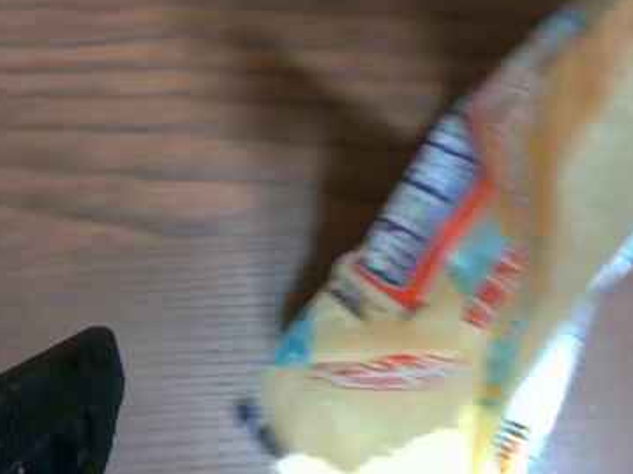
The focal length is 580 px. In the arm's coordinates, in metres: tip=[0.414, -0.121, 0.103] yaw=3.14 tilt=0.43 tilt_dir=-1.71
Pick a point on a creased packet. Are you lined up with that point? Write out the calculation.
Creased packet: at (621, 120)
Going straight down, the gripper lands at: (370, 242)
Error right in the image ~ 0.051 m
Error up in the image ~ 0.041 m
Image right, in the arm's axes = (cos(yaw), sin(yaw)) = (cos(3.14), sin(3.14)) = (-1.000, 0.002)
Image up, in the arm's axes = (-sin(yaw), cos(yaw)) = (-0.002, -1.000)
Move = error right * image right + error up * image up = 0.051 * (-1.000, 0.002) + 0.041 * (-0.002, -1.000) = (-0.051, -0.041) m
Goal = tip + move = (0.414, -0.121) + (-0.051, -0.041) = (0.363, -0.162) m
Length of the move = sqrt((-0.051)**2 + (-0.041)**2) = 0.065 m
Lined up (within 0.02 m)? 0.065 >= 0.02, so no
